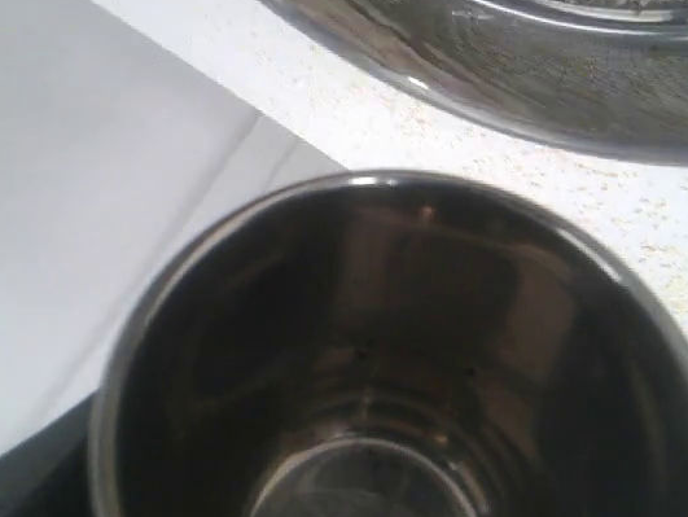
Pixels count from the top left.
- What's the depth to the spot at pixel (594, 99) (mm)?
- I'd estimate 173 millimeters.
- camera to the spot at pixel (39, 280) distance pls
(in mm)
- Somewhere near 822 millimeters.
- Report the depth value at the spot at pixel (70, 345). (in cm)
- That's 83 centimeters.
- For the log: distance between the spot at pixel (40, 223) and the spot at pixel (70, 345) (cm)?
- Looks like 16 centimeters.
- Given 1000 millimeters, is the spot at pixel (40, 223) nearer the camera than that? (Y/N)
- Y
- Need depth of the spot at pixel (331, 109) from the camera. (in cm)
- Depth: 39 centimeters.
